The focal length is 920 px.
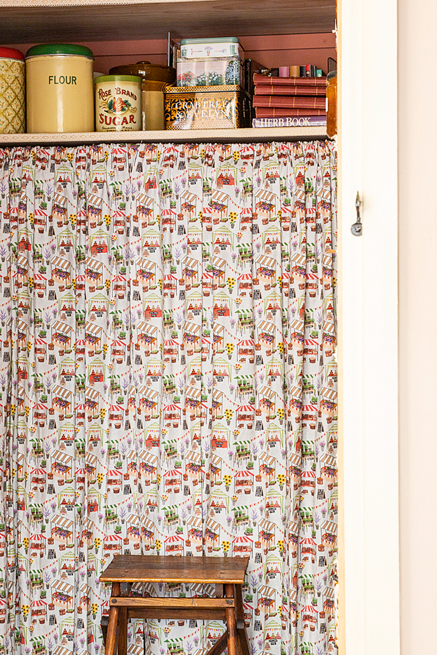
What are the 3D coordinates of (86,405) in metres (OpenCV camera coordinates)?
(-0.42, 0.25, 2.93)

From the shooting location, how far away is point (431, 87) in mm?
1064

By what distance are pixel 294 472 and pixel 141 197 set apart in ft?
3.24

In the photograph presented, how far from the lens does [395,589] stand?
1.06m

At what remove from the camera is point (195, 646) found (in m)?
2.95

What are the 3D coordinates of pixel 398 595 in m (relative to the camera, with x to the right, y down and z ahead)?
(0.20, 0.31, 1.06)

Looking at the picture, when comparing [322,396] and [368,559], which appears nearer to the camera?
[368,559]

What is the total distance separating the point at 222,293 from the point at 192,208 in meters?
0.28

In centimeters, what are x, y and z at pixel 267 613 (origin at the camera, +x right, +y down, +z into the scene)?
(15, 91, 293)

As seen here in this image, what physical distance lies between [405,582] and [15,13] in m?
2.39

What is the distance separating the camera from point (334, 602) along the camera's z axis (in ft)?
9.35

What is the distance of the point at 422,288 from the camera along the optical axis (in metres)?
1.07

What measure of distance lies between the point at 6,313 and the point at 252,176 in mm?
896

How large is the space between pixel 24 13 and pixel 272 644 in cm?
215

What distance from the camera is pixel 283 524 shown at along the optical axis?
2907 millimetres

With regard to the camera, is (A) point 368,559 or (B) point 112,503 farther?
(B) point 112,503

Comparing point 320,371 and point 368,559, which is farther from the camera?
point 320,371

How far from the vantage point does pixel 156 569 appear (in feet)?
9.00

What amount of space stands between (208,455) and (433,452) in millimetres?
1892

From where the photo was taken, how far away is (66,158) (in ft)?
9.52

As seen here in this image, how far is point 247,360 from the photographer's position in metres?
2.91
